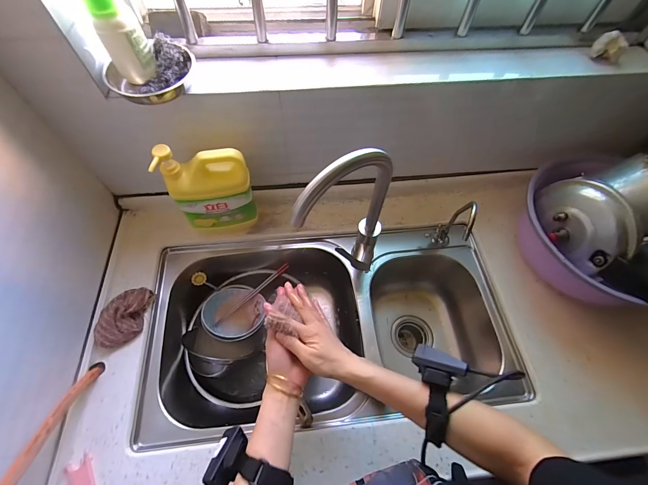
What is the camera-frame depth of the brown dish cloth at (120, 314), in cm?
59.3
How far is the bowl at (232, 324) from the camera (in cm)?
75.3
